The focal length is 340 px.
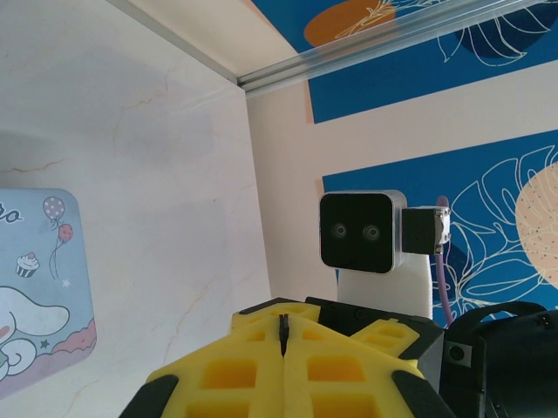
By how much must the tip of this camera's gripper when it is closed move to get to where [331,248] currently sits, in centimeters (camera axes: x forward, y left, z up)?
(9.1, -2.6, 1.2)

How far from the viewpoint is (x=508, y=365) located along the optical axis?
18.6cm

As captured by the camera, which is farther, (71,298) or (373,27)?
(373,27)

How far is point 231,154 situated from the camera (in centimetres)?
63.9

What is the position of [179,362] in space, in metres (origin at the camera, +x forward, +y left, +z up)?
(0.068, 0.020, -0.031)

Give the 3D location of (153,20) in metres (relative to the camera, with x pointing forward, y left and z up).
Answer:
(0.498, 0.185, 0.274)

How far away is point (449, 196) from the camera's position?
0.607m

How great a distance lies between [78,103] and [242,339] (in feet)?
1.253

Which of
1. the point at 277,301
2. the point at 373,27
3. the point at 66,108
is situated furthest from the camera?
the point at 373,27

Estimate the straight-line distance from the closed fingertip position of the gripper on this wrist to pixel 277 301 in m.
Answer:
0.081

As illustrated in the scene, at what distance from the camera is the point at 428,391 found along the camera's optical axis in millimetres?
57

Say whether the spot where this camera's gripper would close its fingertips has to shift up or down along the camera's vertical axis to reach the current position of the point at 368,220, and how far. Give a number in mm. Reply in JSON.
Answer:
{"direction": "up", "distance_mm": 28}

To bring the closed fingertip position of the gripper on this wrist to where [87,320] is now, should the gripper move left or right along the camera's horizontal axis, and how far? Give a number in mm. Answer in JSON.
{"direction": "left", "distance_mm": 148}

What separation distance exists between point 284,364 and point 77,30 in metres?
0.447

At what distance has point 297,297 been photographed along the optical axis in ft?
2.370

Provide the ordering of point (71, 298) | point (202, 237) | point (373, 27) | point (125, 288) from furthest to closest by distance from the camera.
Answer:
point (373, 27) > point (202, 237) > point (125, 288) > point (71, 298)

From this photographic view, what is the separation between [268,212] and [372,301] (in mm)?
581

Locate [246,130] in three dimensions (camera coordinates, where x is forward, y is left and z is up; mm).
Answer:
(705, 69, 158)

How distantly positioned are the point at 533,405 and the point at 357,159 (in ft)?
1.758

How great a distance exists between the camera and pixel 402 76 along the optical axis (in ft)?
2.115

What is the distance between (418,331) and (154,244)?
0.365m

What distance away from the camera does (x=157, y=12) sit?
49.9 centimetres

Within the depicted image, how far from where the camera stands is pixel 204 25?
0.556 m

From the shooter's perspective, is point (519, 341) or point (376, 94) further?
point (376, 94)

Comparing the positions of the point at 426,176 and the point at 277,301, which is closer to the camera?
the point at 277,301

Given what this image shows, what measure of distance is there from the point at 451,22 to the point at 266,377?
71.8cm

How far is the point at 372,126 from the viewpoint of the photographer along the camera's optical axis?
666mm
